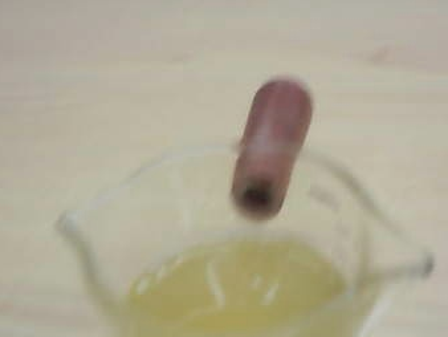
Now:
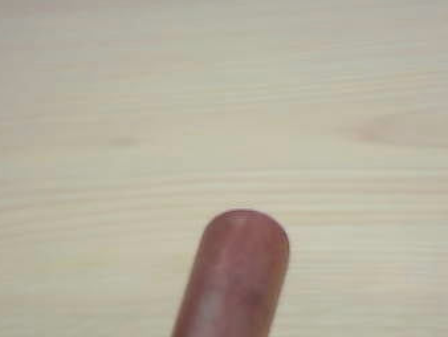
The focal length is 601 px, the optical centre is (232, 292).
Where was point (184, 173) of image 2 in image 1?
[223, 85]
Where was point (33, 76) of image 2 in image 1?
[91, 9]
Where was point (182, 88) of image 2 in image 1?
[217, 23]
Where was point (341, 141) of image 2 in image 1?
[346, 66]
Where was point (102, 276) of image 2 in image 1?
[164, 152]
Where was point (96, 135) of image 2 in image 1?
[149, 56]
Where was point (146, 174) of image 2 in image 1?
[192, 85]
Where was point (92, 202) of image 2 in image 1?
[151, 103]
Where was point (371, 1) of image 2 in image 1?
out of view
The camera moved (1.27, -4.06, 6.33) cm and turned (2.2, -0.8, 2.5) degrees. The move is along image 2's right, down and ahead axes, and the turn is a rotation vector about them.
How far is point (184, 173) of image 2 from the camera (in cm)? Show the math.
Match in image 1: (223, 85)
Lens distortion: small
Corrected for the turn = (223, 85) rotated by (-2.2, 0.8, -2.5) degrees = (223, 111)
Shift in y = 111 - 173 = -62 px
Pixels from centre = 111 - 292 = -181 px
Depth = (focal length * move down - pixels from centre * move ahead) / shift = (601 * (-4.06) - (-181) * 6.33) / (-62) = (-2440.06 - (-1145.73)) / (-62) = -1294.33 / (-62) = 20.9 cm
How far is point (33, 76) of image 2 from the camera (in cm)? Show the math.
Match in image 1: (91, 9)
Lens distortion: small
Corrected for the turn = (91, 9) rotated by (-2.2, 0.8, -2.5) degrees = (91, 44)
Shift in x = 91 - 33 = 58 px
Pixels from centre = 91 - 232 = -141 px
Depth = (focal length * move right - pixels from centre * move ahead) / shift = (601 * 1.27 - (-141) * 6.33) / 58 = (763.27 - (-892.53)) / 58 = 1655.8 / 58 = 28.5 cm
